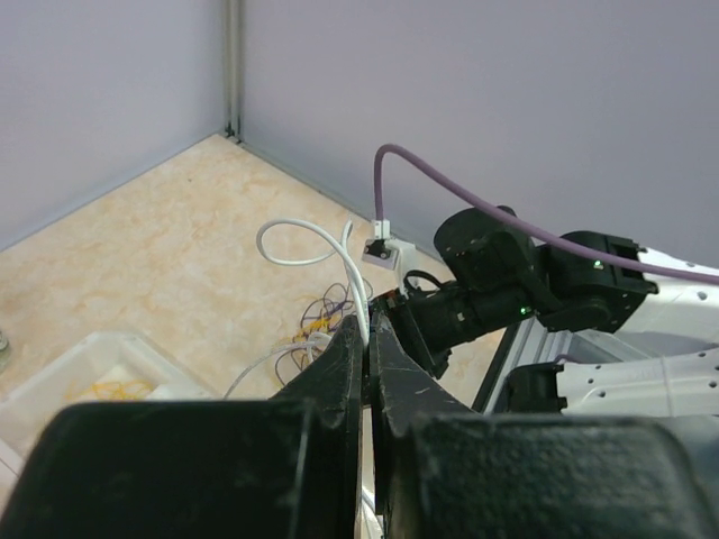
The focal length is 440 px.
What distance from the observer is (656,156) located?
59.6 cm

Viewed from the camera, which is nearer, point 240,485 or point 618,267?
point 240,485

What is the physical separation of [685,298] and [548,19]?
1.335 ft

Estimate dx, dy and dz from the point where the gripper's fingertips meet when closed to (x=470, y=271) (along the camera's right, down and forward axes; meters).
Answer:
(0.088, -0.018, 0.225)

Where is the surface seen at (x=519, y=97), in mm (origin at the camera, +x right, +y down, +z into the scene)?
(227, -254, 641)

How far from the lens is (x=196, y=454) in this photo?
0.104 feet

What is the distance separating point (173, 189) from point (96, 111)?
0.568 ft

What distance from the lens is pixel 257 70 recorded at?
0.860m

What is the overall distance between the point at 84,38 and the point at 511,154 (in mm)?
646

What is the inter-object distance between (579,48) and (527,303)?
1.288 feet

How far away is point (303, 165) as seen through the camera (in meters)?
0.949

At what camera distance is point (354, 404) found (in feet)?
0.253

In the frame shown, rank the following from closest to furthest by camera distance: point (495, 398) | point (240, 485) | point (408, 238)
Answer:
point (240, 485) < point (495, 398) < point (408, 238)

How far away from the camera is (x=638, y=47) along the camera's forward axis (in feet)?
1.755

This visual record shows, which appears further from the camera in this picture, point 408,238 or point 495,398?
point 408,238

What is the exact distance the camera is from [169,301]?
0.655 metres

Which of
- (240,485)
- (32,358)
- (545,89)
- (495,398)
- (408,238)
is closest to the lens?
(240,485)

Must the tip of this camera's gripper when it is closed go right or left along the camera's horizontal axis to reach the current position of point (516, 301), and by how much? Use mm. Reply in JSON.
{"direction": "right", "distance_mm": 131}

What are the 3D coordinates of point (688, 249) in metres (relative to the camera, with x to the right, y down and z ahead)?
(0.484, -0.030, 0.651)

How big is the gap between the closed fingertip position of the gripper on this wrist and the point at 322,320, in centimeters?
54.8

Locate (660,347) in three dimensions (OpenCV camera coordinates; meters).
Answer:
(0.528, 0.139, 0.778)

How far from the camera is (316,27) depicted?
74.0cm

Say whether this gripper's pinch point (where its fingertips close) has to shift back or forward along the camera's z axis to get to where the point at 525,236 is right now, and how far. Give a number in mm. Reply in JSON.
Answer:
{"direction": "forward", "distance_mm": 216}

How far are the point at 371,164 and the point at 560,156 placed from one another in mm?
346

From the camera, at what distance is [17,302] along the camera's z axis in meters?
0.603

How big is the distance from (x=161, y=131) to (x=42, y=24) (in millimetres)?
271

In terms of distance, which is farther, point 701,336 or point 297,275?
point 297,275
